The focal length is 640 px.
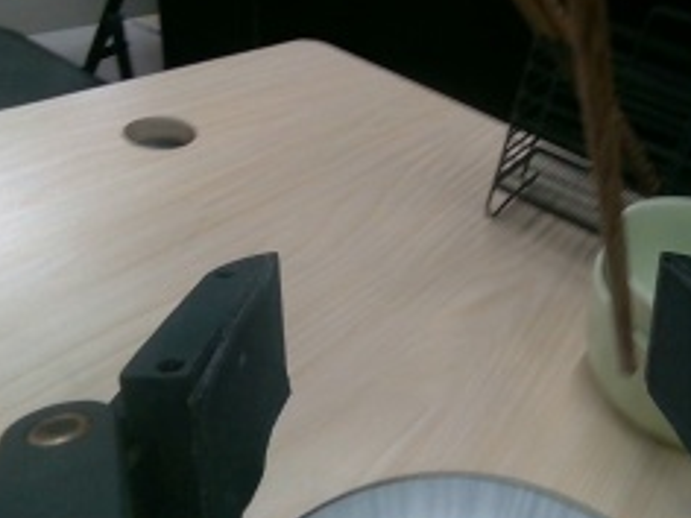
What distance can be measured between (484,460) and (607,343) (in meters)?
0.078

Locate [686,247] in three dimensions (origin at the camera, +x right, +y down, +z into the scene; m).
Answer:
(0.180, -0.006, 0.318)

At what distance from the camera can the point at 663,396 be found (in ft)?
0.303

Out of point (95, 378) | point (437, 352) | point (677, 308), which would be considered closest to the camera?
point (677, 308)

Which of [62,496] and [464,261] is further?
[464,261]

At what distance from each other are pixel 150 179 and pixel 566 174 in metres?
0.305

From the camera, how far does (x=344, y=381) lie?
1.001ft

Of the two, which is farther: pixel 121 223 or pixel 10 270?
pixel 121 223

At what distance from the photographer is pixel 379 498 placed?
0.217m

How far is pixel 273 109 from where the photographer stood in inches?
20.63

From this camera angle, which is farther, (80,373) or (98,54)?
(98,54)

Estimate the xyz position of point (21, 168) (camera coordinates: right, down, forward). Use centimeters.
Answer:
(-19.9, -5.6, 41.3)

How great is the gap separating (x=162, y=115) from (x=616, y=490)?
397mm

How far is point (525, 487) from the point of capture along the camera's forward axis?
22.2 cm

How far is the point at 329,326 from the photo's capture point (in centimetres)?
33.3

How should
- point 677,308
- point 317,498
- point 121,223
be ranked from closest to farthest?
point 677,308, point 317,498, point 121,223

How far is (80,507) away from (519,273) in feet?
1.187

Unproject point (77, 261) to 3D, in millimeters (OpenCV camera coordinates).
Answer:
(-140, 1, 350)

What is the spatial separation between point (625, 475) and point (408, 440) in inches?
3.98

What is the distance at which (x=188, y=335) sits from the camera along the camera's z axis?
7.1 cm

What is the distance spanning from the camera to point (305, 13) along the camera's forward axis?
57.61 inches

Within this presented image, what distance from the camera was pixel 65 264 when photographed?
1.141 feet

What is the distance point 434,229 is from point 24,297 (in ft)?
0.777
